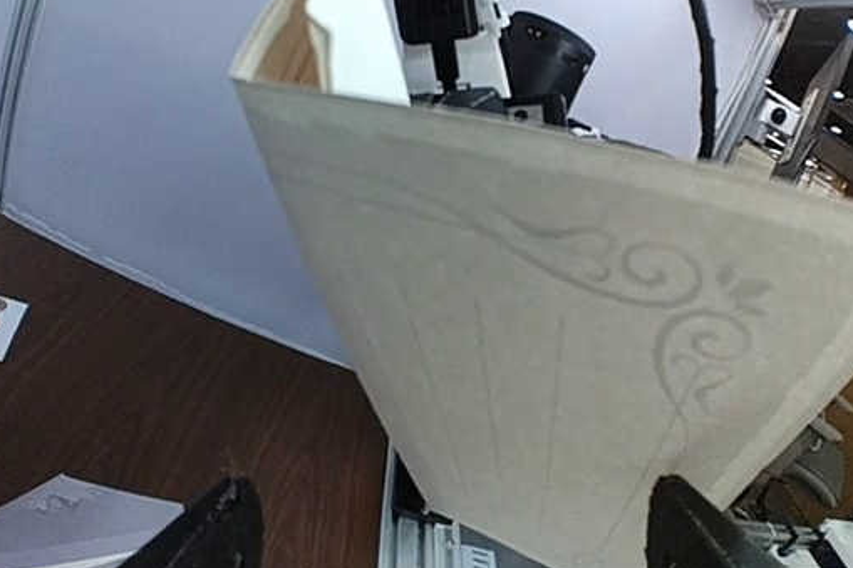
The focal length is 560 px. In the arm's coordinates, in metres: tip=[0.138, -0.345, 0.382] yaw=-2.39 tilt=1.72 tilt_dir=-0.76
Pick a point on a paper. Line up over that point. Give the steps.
Paper: pixel (577, 319)
Where the gripper would land: below the picture
Gap right in the picture ~ 0.001 m
Gap up in the picture ~ -0.004 m
Picture right, in the arm's axes = (cos(yaw), sin(yaw)) = (cos(-2.39), sin(-2.39)) = (-0.731, -0.683)
Picture up, in the arm's axes = (-sin(yaw), cos(yaw)) = (0.683, -0.731)
Move = gap right * picture right + gap up * picture up = 0.001 * (-0.731, -0.683) + (-0.004) * (0.683, -0.731) = (-0.003, 0.002) m
Target = tip + move = (0.138, -0.345) + (-0.003, 0.002) = (0.135, -0.343) m
Distance to move = sqrt((-0.003)**2 + 0.002**2) = 0.004 m
Already lined up (within 0.02 m)? 0.004 < 0.02, so yes
